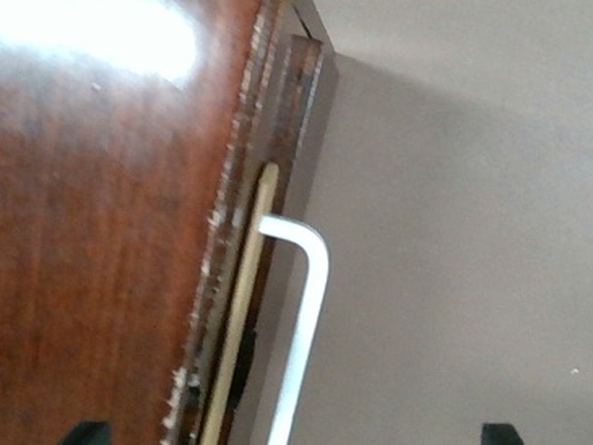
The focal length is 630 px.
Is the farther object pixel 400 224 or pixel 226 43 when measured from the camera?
pixel 400 224

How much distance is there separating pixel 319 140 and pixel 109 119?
7.55 inches

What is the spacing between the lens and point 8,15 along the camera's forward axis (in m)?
0.204

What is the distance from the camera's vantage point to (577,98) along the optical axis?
1.236 feet

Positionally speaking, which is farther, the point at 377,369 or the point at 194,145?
the point at 377,369

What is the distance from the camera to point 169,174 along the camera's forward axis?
0.201m

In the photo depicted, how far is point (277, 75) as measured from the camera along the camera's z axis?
0.227 metres

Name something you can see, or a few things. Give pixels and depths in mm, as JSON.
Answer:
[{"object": "handle", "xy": [293, 358], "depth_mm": 257}]

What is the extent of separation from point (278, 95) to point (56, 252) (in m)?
0.098

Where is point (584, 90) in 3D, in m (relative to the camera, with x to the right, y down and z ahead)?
(0.177, -0.082, 0.376)

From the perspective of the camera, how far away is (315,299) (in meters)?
0.254

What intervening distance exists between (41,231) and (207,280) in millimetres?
56

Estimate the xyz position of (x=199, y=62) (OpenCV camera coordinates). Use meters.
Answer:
(-0.030, -0.049, 0.196)

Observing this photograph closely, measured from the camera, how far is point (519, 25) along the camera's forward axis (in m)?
0.378

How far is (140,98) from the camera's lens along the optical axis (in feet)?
0.655

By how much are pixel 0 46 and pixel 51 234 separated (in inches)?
2.44

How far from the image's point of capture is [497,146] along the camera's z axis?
0.387 meters
